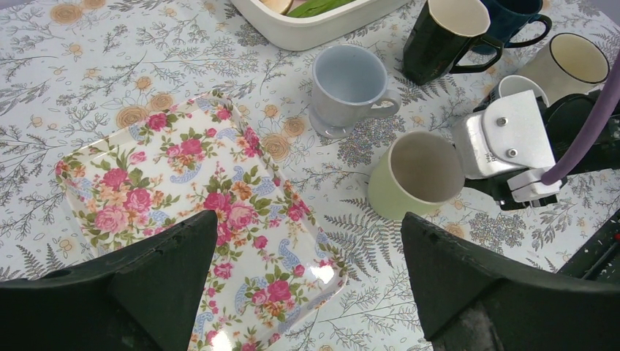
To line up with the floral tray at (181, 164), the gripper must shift left.
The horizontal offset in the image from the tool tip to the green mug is 125 mm to the right.
